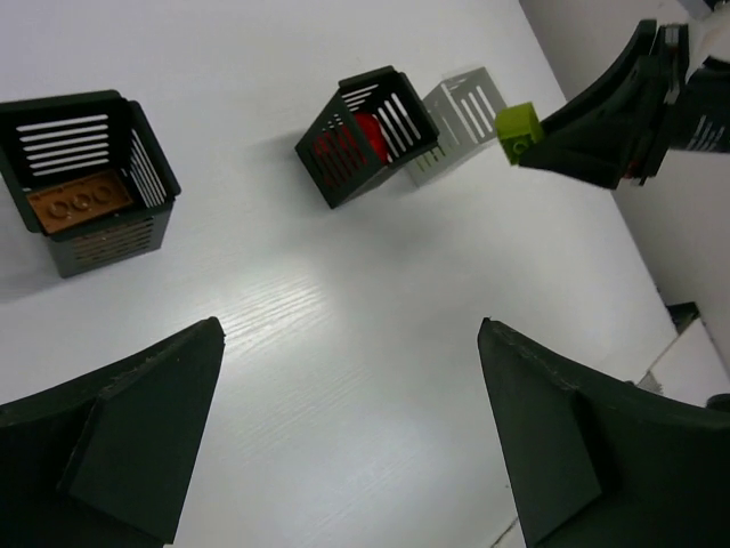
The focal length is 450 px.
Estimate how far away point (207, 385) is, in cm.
13.6
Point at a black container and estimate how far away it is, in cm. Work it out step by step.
Location: (87, 134)
Endpoints: (63, 96), (115, 260)
Size in pixels = √((115 - 63)² + (260 - 96)²) = 172 px
Actual size ≈ 11.8 cm
Distance = focal length × actual size / size in pixels = 450 × 11.8 / 172 = 30.9 cm
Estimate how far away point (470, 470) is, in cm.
46.9
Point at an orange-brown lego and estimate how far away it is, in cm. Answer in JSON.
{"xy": [74, 202], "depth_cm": 33.7}
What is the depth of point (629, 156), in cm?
32.9
